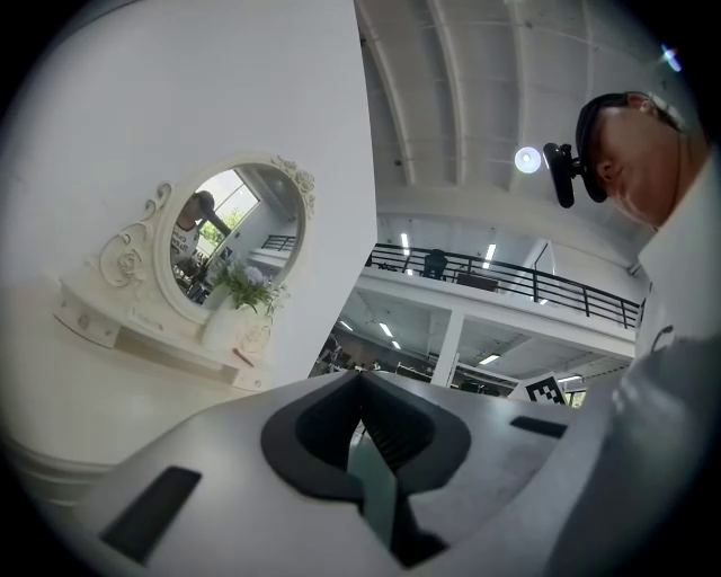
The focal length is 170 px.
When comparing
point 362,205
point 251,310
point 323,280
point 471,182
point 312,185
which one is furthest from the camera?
point 471,182

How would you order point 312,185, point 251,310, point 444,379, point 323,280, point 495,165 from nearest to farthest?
1. point 251,310
2. point 312,185
3. point 323,280
4. point 444,379
5. point 495,165

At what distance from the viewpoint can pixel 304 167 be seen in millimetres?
625

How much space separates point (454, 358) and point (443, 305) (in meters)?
0.86

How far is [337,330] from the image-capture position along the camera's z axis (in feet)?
18.41

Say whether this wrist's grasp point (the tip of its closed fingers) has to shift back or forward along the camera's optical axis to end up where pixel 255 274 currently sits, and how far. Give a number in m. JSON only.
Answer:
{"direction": "forward", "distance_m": 0.365}

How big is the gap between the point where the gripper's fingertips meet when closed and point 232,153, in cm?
68.3

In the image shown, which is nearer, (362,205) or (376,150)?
(362,205)

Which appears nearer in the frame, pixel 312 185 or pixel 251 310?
pixel 251 310

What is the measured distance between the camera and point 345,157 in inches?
32.50

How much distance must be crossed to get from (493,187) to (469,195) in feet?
2.38

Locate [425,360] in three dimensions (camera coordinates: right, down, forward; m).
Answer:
(2.044, 2.197, 4.779)

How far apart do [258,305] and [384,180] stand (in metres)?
5.06

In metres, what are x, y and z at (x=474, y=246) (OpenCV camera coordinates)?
(3.333, -1.200, 4.255)

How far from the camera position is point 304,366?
982 millimetres

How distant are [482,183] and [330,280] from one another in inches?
190.05

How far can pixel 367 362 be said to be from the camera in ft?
17.09

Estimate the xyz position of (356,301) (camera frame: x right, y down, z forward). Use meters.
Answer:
(-0.042, 0.346, 4.393)

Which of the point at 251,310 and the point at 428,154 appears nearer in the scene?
the point at 251,310

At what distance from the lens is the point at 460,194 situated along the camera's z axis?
367.5 cm

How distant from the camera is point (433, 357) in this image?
15.345 feet

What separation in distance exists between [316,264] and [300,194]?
0.35 metres

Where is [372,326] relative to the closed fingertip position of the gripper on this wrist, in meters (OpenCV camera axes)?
(0.424, 1.113, 5.006)

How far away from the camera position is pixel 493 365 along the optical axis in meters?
3.50

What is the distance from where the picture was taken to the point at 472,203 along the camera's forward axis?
351.9 cm

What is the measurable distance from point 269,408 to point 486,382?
11.711 feet

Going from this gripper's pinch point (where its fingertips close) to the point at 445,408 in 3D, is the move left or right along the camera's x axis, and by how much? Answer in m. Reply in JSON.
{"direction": "right", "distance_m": 0.029}
